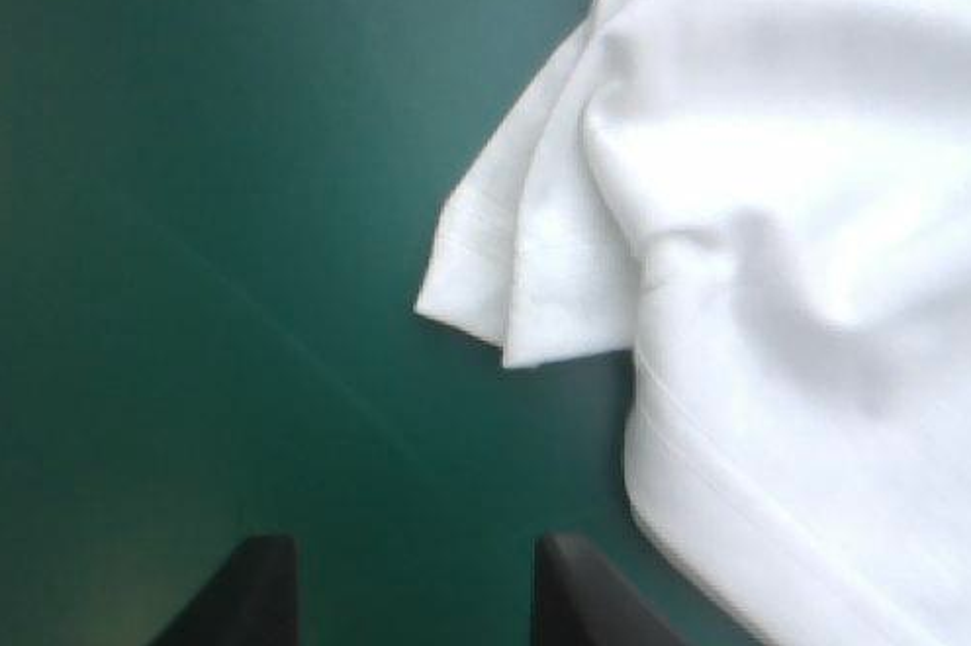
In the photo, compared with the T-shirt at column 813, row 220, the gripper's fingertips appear lower.
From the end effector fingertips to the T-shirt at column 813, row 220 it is 13.3 cm.
